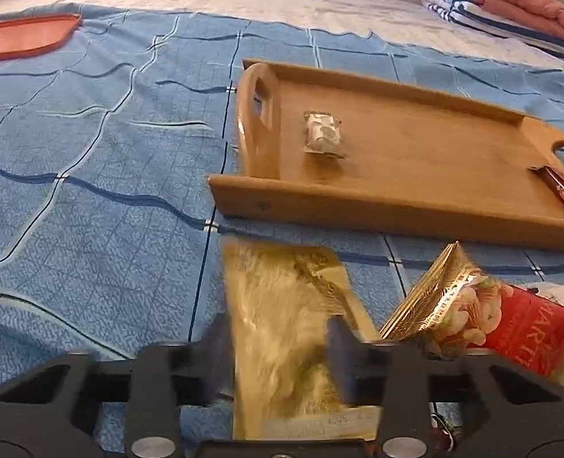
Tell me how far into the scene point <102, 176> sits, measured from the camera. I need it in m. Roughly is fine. I'd say 0.26m.
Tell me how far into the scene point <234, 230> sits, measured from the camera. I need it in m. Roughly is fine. I'd say 0.24m.
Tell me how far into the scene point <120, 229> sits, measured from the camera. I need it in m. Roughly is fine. I'd say 0.22m.
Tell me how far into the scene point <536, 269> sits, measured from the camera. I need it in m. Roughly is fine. I'd say 0.25m.
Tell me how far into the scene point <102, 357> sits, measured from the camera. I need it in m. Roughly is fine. I'd say 0.15m.
